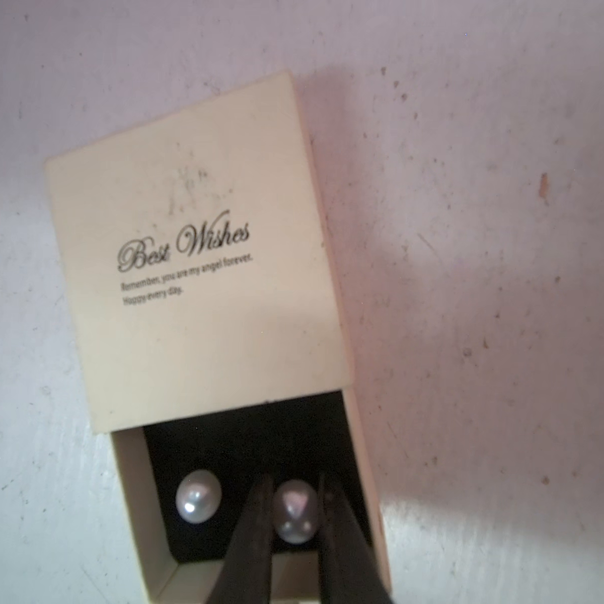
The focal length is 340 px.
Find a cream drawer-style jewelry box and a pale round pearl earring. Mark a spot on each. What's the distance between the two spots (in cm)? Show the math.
Cream drawer-style jewelry box: at (203, 292), depth ≈ 9.9 cm
Pale round pearl earring: at (200, 489), depth ≈ 10.6 cm
Gap across the image ≈ 5.7 cm
Depth gap = 10.6 - 9.9 = 0.7 cm
Straight-line distance = sqrt(gap across the image^2 + depth gap^2) = sqrt(5.7^2 + 0.7^2) = 5.7 cm
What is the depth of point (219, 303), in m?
0.10
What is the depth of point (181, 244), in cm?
10.0
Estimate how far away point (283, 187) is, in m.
0.10
